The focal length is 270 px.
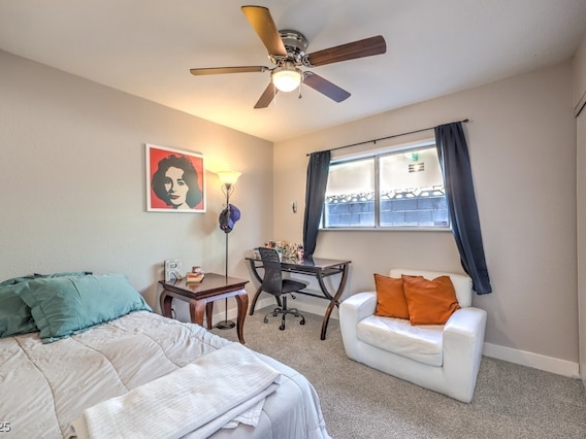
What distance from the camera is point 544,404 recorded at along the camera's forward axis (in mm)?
1934

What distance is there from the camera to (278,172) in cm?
427

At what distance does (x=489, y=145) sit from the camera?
2.60m

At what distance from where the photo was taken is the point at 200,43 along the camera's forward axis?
1.91 m

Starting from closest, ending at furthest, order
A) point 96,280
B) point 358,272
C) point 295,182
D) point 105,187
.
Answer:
point 96,280 < point 105,187 < point 358,272 < point 295,182

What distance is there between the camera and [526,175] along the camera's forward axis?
2.44 m

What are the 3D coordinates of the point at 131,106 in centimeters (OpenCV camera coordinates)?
(-164, -115, 266)

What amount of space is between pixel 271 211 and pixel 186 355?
9.90ft

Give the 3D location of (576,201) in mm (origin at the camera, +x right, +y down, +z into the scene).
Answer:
(2247, -143, 2241)

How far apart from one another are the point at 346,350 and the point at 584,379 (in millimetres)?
1735

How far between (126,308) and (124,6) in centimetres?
205

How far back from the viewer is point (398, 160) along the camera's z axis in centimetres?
324

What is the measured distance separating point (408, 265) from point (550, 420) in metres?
1.53

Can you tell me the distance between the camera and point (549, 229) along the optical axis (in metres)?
2.35

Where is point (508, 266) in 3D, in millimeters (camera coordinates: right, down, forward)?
(1934, 425, 2514)

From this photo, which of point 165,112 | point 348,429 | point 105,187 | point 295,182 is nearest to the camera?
point 348,429

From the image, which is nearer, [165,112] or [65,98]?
[65,98]

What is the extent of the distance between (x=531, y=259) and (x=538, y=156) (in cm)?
89

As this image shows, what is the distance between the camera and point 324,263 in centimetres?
332

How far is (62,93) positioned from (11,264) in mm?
1460

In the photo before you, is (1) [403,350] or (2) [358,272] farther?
(2) [358,272]

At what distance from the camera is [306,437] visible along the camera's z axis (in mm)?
1164
